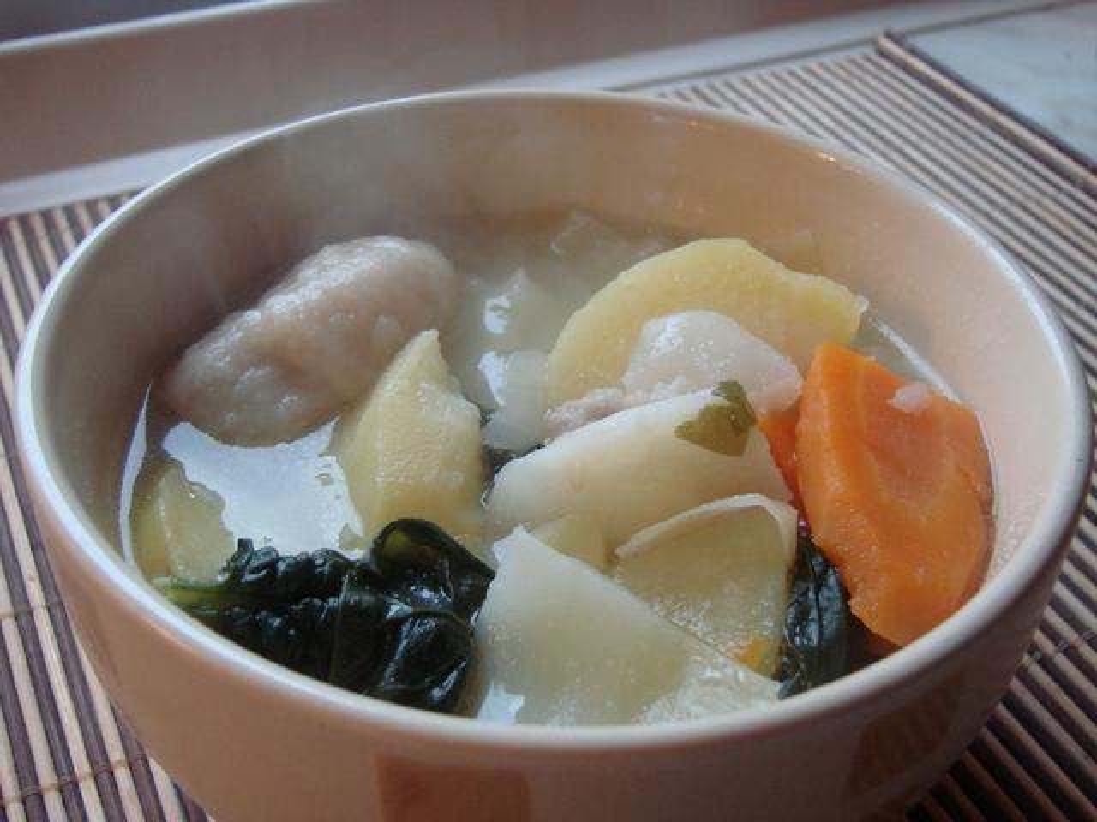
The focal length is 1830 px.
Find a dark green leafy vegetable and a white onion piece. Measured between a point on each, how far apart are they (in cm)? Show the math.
Dark green leafy vegetable: at (353, 612), depth ≈ 23.8 cm
White onion piece: at (590, 649), depth ≈ 22.7 cm
Offset across the image ≈ 3.1 cm
Depth offset = 23.8 - 22.7 = 1.1 cm
Straight-line distance = √(offset across the image² + depth offset²) = √(3.1² + 1.1²) = 3.3 cm
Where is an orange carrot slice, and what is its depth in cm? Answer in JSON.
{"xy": [892, 490], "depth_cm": 25.5}
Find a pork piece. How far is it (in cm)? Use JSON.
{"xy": [311, 339], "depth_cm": 28.5}
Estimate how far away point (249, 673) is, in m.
0.20
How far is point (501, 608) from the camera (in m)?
0.24
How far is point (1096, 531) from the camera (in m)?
0.30
